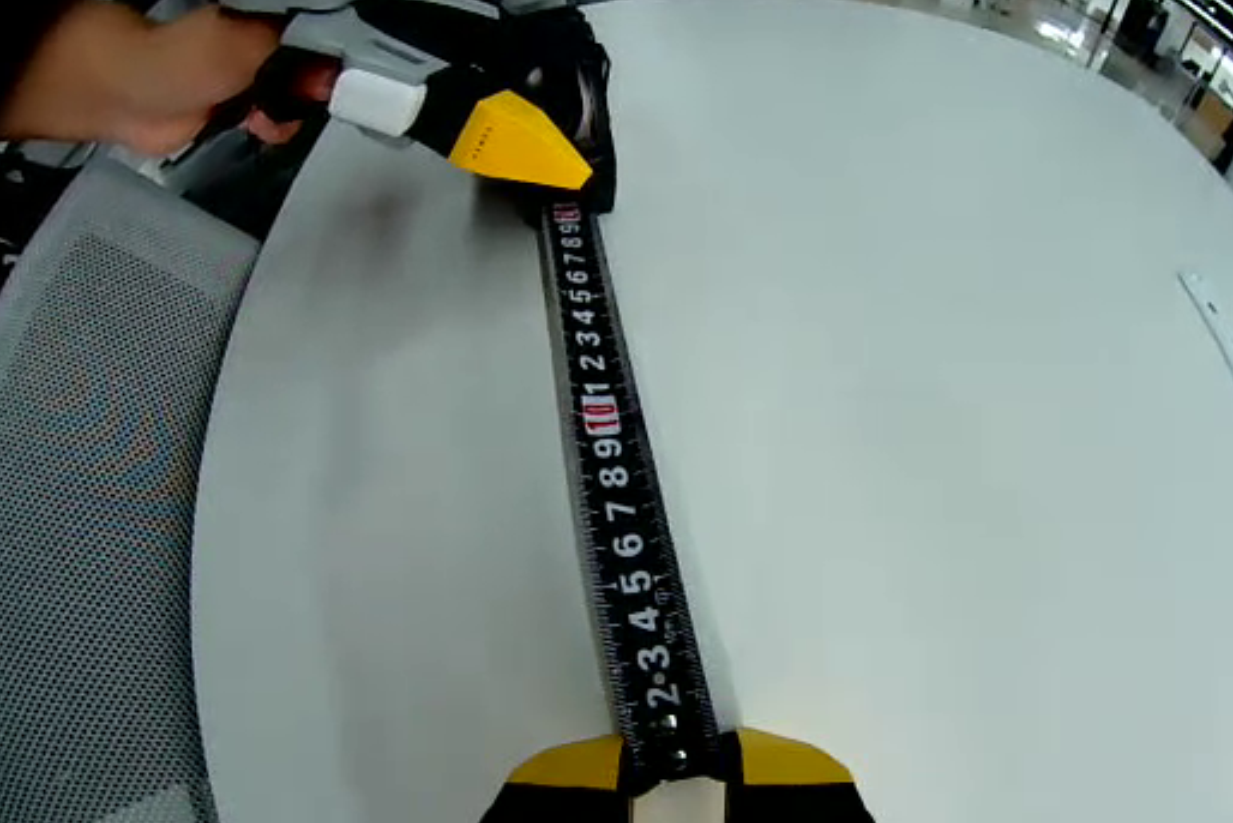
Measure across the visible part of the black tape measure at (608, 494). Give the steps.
True span ≈ 2.1 cm
Opposite edges: (573, 502), (658, 484)
Apparent span = √((658 - 573)² + (502 - 484)²) = 87 px
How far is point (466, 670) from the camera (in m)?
0.133
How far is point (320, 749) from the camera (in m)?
0.123
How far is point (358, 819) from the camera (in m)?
0.115
